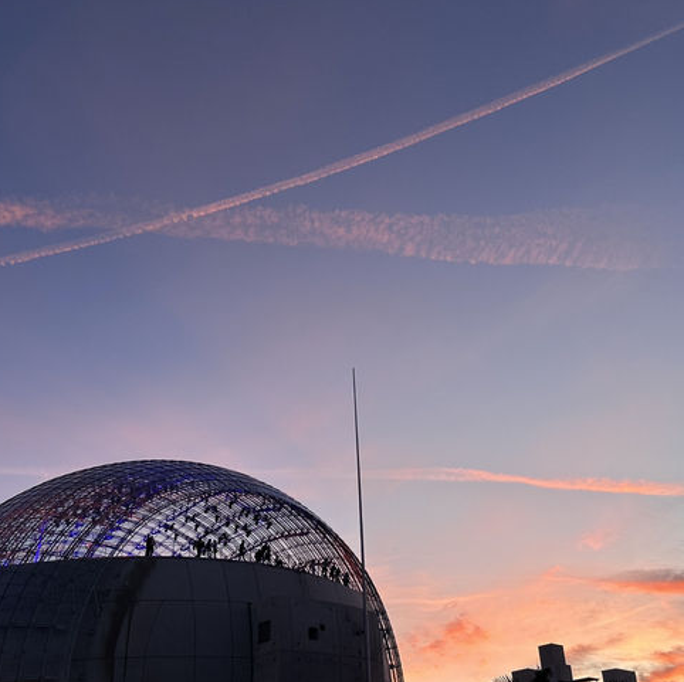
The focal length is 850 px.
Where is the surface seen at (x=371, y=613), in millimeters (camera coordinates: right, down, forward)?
(1763, 16536, 50803)

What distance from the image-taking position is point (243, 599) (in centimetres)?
4760

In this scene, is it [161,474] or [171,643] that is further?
[161,474]

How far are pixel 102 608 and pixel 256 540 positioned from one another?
10239 millimetres

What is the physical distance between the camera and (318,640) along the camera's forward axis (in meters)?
45.3

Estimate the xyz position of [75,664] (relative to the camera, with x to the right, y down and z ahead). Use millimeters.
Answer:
(-13701, 16716, 43742)

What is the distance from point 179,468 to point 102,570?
11.4 m

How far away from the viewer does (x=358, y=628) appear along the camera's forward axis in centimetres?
4768

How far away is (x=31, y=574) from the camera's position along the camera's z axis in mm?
47508

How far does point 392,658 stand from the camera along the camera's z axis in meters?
57.4

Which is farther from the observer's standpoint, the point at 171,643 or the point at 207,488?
the point at 207,488

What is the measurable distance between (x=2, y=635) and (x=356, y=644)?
62.2ft

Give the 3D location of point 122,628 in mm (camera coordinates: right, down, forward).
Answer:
(-11545, 15226, 44724)

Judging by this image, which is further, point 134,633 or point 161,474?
point 161,474

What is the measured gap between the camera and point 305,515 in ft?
192

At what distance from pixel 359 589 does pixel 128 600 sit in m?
17.3

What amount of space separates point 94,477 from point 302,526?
551 inches

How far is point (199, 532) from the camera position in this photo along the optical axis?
166ft

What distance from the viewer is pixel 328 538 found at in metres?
58.6

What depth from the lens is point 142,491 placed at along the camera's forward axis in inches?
2085

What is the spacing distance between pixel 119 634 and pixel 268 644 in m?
7.80
